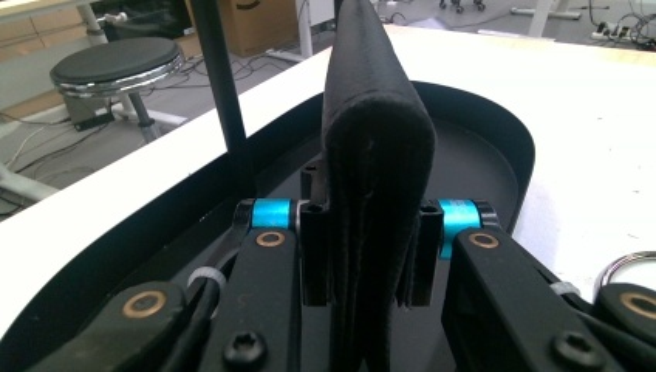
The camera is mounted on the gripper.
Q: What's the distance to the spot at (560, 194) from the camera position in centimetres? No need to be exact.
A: 20 cm
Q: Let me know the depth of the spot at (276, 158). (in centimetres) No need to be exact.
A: 24 cm
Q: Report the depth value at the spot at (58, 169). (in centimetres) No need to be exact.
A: 141 cm
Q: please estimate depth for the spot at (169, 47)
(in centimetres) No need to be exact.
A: 89 cm
